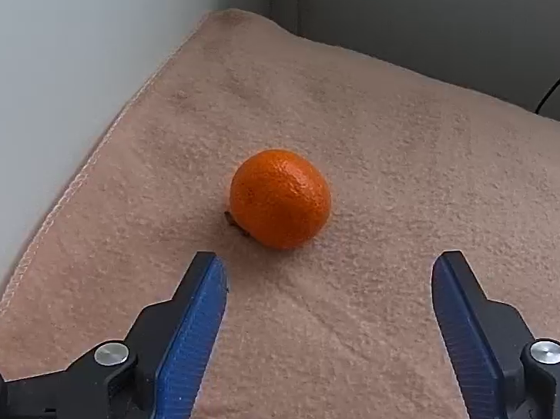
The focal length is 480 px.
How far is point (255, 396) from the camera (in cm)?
13.1
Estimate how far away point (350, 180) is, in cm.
20.2
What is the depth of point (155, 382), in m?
0.069
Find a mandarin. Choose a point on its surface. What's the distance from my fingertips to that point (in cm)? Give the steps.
Where the fingertips would meet: pixel (328, 264), depth ~ 13.1 cm
Mandarin: pixel (281, 197), depth ~ 15.8 cm
Forward = object depth - fingertip depth = 15.8 - 13.1 = 2.7 cm
Right of the fingertips ~ -1.6 cm
Down from the fingertips ~ -1.6 cm
Distance = sqrt(forward**2 + right**2 + down**2) = sqrt(2.7**2 + (-1.6)**2 + (-1.6)**2) = 3.5 cm
